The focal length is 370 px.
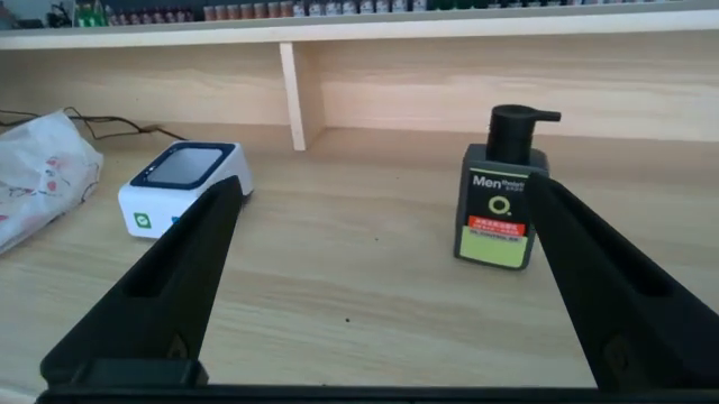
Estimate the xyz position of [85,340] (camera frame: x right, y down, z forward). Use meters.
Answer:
(-0.049, 0.024, 0.065)

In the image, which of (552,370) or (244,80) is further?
(244,80)

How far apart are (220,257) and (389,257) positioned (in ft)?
0.824

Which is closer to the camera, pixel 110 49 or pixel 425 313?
pixel 425 313

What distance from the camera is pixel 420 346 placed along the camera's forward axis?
260 mm

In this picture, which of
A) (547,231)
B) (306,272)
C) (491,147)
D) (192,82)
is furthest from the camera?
(192,82)

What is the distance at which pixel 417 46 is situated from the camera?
0.541 metres

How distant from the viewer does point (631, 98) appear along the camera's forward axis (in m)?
0.503

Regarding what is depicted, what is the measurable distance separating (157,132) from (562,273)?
2.403ft

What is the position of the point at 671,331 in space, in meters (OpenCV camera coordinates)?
(0.057, 0.023, 0.066)

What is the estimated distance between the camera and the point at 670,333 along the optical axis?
6.6 centimetres

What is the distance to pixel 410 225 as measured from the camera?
383mm

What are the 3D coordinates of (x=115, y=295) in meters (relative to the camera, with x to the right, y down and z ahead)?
(-0.049, 0.018, 0.074)

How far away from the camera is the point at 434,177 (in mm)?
467

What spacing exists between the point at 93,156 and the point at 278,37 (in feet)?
0.999

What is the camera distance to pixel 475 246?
1.051 ft

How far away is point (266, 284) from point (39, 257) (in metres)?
0.252

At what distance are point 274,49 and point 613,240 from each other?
0.592 metres

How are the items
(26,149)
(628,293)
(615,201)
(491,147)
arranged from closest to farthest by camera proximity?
(628,293) → (491,147) → (615,201) → (26,149)

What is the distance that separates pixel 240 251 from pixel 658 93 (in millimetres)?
574

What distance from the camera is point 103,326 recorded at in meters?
0.068

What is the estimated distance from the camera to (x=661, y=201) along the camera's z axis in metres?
0.399

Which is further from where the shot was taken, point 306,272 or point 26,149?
point 26,149
